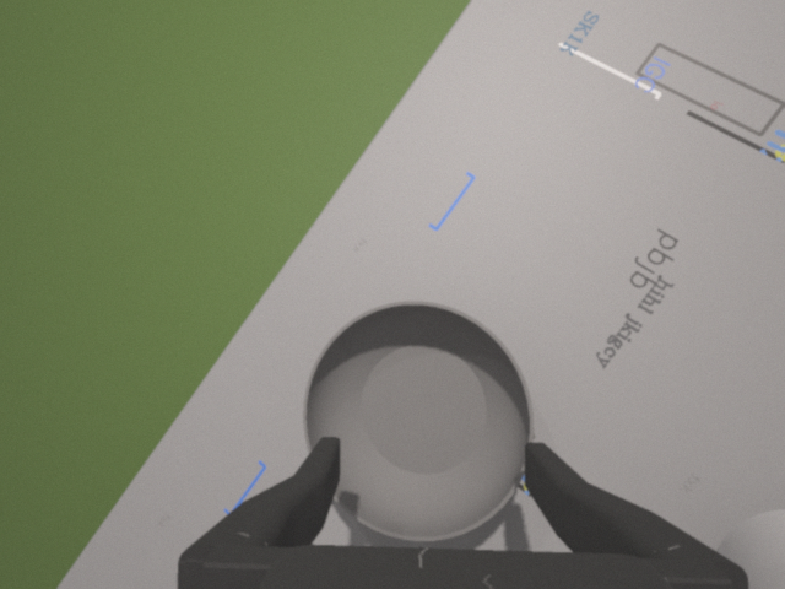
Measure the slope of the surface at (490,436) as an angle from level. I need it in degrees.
31°

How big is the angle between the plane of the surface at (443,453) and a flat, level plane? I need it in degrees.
0°

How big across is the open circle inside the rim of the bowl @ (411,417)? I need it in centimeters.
9 cm

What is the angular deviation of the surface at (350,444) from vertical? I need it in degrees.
51°

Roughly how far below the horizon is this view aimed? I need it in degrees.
76°

